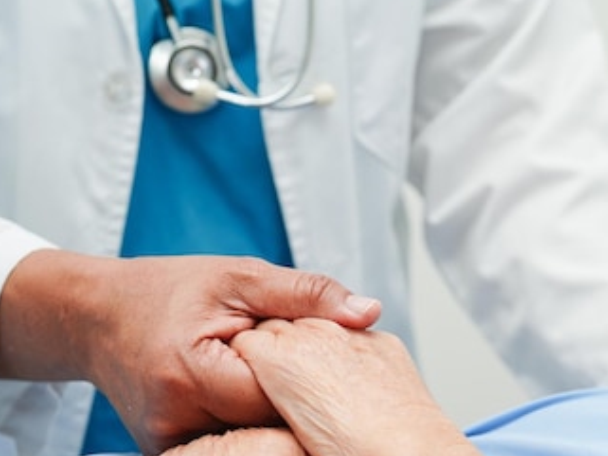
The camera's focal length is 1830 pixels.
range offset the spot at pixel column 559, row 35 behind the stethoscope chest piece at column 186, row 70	6.4 in
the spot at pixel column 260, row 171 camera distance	43.9 in
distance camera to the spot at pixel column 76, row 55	41.5 in
